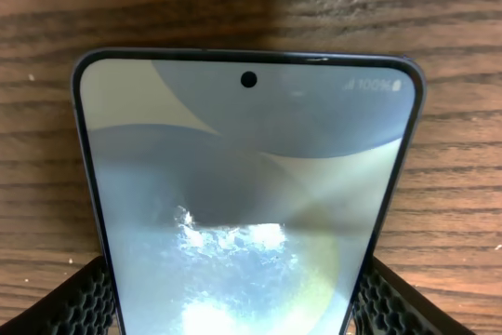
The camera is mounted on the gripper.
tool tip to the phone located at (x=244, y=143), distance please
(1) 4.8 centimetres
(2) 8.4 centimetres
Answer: 1
